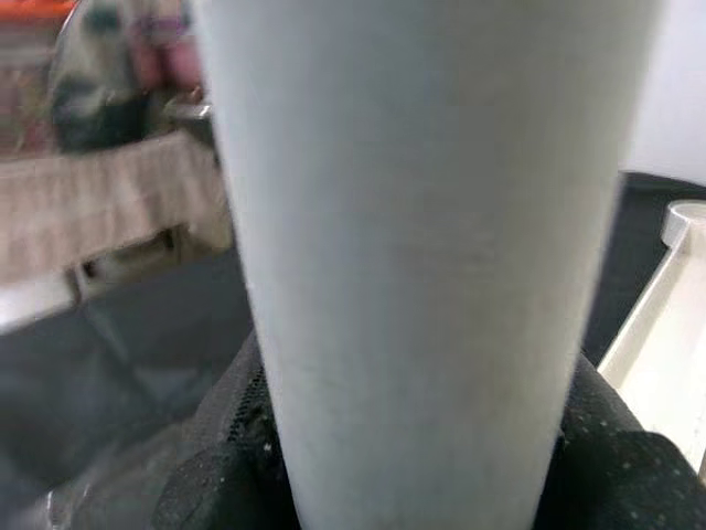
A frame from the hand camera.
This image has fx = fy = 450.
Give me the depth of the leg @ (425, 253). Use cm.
Around 4.6 centimeters.
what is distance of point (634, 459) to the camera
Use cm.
Roughly 6.2 centimeters from the viewpoint.
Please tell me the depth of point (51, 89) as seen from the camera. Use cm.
It's 82.2 centimeters away.
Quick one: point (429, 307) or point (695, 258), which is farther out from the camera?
Farther: point (695, 258)
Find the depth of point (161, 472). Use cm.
Point (161, 472) sits about 26.9 centimeters away.
